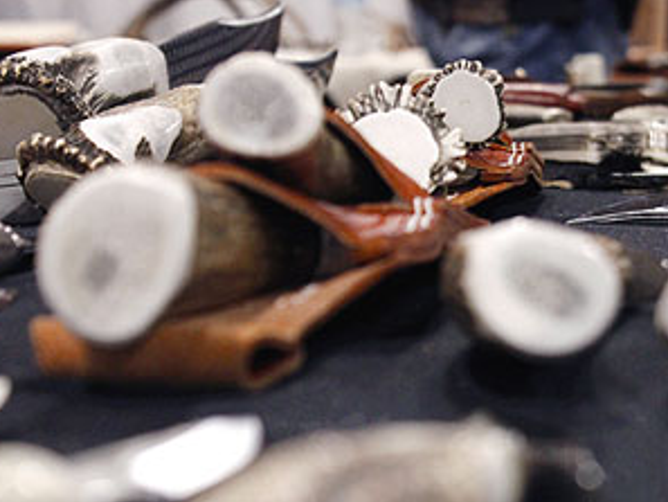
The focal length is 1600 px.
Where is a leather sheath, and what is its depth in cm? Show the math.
Position in the image: (273, 316)
Endpoints: (48, 374), (444, 199)
Span in the image = sqrt((444 - 48)^2 + (374 - 199)^2) = 433 px
True span ≈ 12.0 cm
Depth = focal length * true span / span in the image = 1600 * 12.0 / 433 = 44.3 cm
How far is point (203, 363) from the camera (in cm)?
43.4
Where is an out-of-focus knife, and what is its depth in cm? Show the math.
Position in the image: (219, 43)
Endpoints: (167, 64), (282, 19)
Span in the image = sqrt((282 - 167)^2 + (64 - 19)^2) = 123 px
True span ≈ 6.1 cm
Depth = focal length * true span / span in the image = 1600 * 6.1 / 123 = 79.3 cm
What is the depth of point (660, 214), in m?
0.618
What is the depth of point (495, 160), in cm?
64.6
